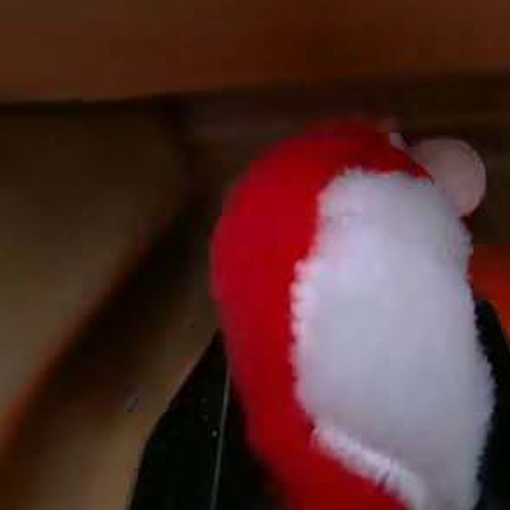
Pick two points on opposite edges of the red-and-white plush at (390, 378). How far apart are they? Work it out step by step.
Real span ≈ 2.3 cm
Opposite edges: (242, 403), (485, 363)
Span in pixels = √((485 − 242)² + (403 − 363)²) = 246 px
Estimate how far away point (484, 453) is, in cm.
6.1
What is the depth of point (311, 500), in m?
0.056
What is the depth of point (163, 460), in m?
0.060
